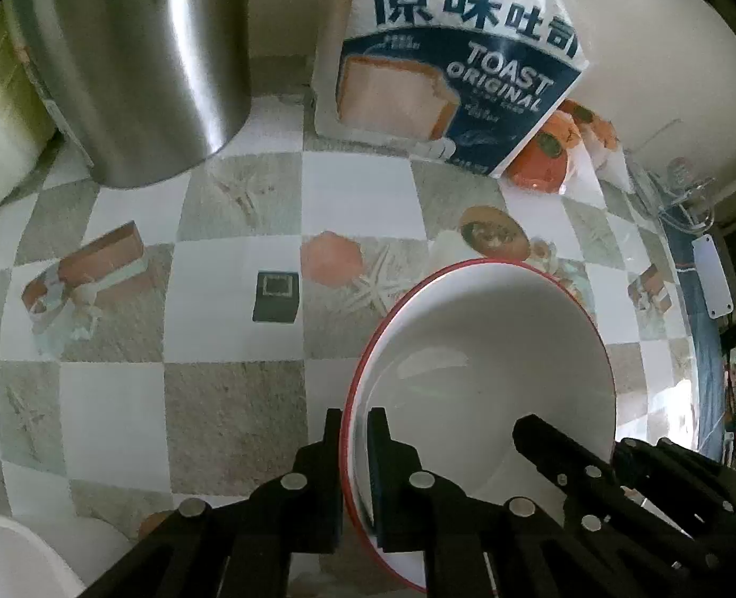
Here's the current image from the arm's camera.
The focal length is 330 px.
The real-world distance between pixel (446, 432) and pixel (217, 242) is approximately 15 cm.
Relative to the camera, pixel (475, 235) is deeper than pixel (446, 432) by 4 cm.
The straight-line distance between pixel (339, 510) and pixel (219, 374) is 9 cm.
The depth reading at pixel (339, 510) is 7 cm.
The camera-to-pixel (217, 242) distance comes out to 15 cm.
